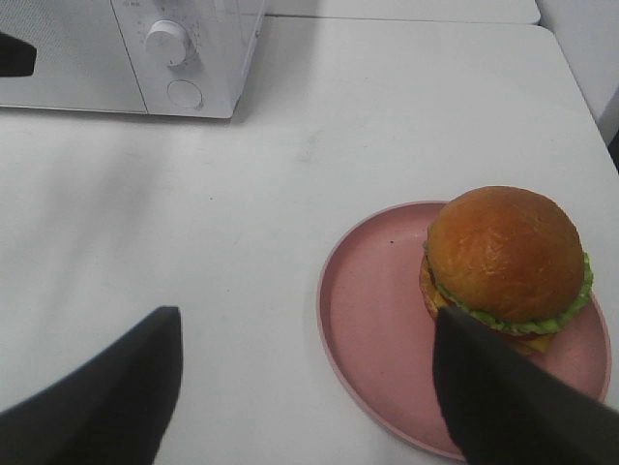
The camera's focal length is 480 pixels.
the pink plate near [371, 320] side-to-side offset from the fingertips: 5.3 cm right.
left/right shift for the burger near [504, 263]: 11.4 cm right.
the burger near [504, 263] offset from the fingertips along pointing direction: 14.6 cm.
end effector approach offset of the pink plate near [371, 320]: 21.9 cm.
